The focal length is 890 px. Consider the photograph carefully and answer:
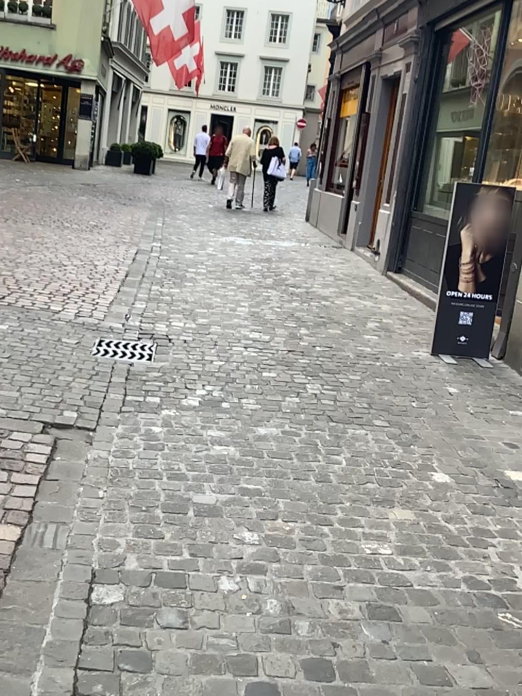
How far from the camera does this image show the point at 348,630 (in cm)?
263

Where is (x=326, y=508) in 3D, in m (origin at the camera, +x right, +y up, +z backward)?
(0.25, -0.61, -3.47)

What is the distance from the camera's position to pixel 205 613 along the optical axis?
2.62 metres

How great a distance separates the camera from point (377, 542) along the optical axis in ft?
10.6

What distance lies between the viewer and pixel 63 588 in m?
2.64

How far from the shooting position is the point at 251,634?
100 inches

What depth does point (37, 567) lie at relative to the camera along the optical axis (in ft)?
8.96

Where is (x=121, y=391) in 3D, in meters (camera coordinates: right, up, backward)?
(-0.72, -0.22, -4.57)

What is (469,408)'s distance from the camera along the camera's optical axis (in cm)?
492

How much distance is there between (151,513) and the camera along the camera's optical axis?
3.23 metres

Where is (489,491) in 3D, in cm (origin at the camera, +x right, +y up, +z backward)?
(96, -60, -383)

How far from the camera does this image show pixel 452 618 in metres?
2.78

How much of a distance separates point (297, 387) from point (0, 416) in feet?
5.60
